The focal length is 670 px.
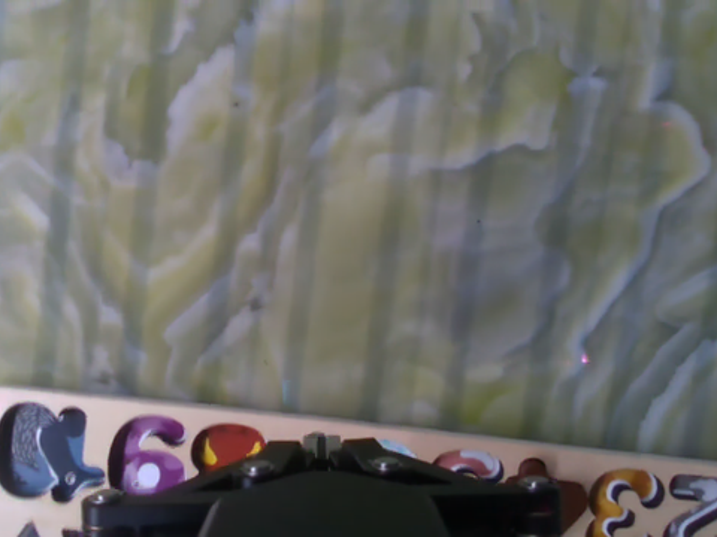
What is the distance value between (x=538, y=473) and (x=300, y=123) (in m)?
0.207

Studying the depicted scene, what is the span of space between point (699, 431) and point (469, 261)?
0.143 metres

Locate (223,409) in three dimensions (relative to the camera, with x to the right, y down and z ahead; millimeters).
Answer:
(-66, 69, 329)

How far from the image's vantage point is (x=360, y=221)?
331 mm

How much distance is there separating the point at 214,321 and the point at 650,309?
8.46 inches

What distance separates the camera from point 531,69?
1.078 feet

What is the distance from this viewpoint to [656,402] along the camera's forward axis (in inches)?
13.50

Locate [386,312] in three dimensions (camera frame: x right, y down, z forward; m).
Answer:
(0.014, 0.022, 0.335)

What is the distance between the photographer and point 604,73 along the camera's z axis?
0.330 meters

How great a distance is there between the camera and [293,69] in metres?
0.324

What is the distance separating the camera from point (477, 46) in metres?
0.327

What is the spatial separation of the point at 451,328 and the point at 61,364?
19.3 cm

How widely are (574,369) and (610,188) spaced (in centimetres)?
9.0

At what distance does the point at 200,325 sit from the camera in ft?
1.085

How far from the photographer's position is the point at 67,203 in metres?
0.324

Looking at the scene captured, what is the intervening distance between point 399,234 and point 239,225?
79mm

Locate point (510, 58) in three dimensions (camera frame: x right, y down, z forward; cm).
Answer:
(7.3, -10.1, 32.8)

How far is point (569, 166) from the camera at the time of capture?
33.3 cm
